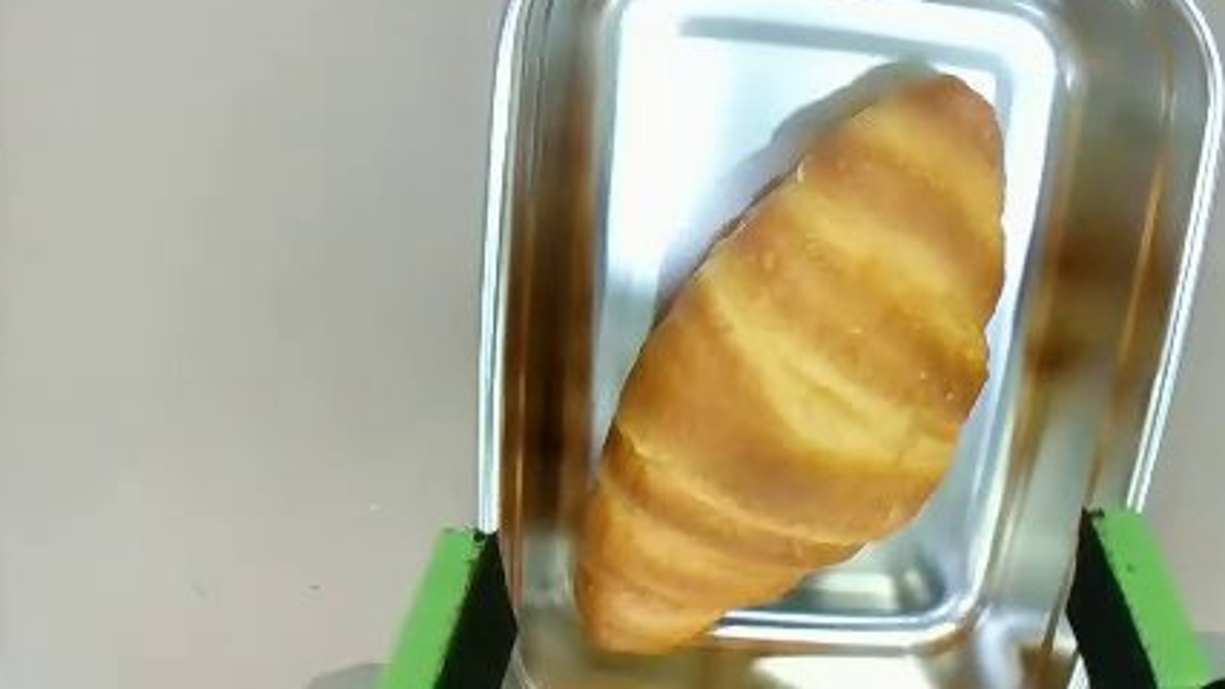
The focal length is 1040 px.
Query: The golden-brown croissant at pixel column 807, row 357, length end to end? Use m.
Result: 0.143
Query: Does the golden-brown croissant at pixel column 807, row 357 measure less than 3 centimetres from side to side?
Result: no
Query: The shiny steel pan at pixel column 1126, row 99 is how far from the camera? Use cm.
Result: 20.1
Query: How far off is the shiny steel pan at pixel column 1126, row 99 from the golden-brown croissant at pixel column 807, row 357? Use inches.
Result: 3.3
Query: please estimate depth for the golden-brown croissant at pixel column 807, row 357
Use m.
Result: 0.193
